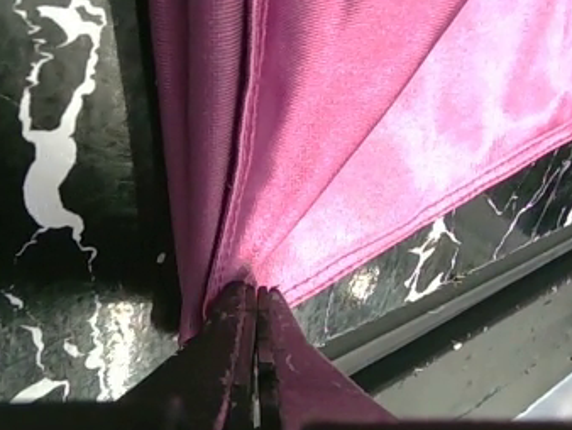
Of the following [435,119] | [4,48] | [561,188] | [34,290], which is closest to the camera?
[4,48]

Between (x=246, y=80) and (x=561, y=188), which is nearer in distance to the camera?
(x=246, y=80)

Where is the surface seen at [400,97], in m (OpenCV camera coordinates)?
(0.027, -0.028, 0.158)

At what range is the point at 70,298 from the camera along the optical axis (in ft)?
0.399

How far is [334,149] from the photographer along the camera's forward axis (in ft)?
0.481

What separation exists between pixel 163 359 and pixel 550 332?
287mm

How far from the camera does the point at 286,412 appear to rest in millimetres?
77

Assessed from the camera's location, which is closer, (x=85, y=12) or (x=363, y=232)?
(x=85, y=12)

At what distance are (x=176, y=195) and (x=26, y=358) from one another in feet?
0.136

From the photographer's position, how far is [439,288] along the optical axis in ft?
0.780

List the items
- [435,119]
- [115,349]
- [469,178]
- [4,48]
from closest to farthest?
[4,48] → [115,349] → [435,119] → [469,178]

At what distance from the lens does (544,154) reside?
9.34 inches

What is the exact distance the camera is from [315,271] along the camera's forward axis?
0.547 feet

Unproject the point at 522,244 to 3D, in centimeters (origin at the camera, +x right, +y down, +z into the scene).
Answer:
(9.6, 1.2, 27.2)

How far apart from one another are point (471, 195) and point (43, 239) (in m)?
0.138

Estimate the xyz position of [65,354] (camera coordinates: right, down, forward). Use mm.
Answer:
(-43, 27, 128)

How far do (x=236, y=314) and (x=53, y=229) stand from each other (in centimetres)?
3.5

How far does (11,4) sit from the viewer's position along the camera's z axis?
0.086 metres

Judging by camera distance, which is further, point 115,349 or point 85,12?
point 115,349

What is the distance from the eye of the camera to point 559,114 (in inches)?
8.49

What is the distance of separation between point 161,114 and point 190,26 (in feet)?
0.054

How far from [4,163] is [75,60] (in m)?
0.019

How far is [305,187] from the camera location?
0.475 feet
